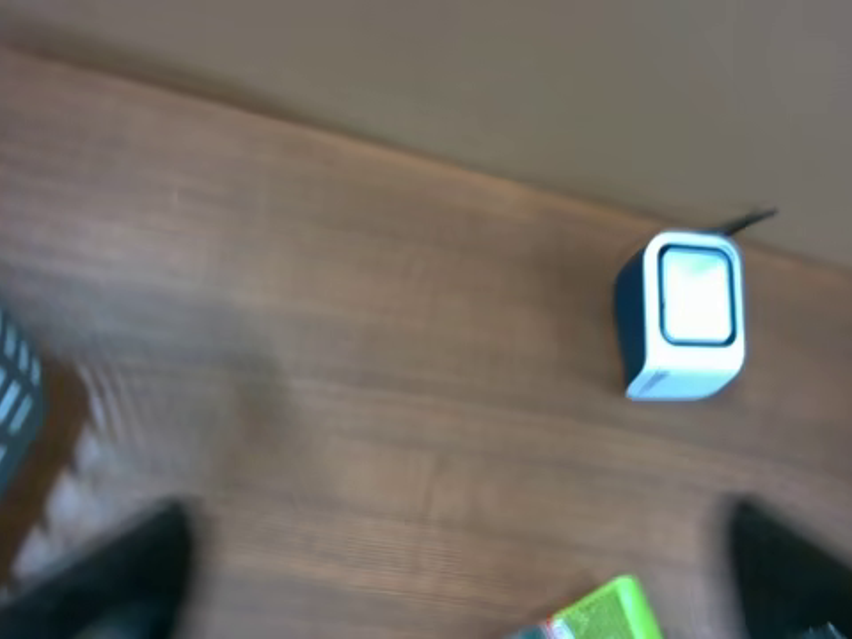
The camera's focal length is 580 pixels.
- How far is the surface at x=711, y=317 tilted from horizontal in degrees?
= 18
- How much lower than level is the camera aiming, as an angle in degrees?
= 62
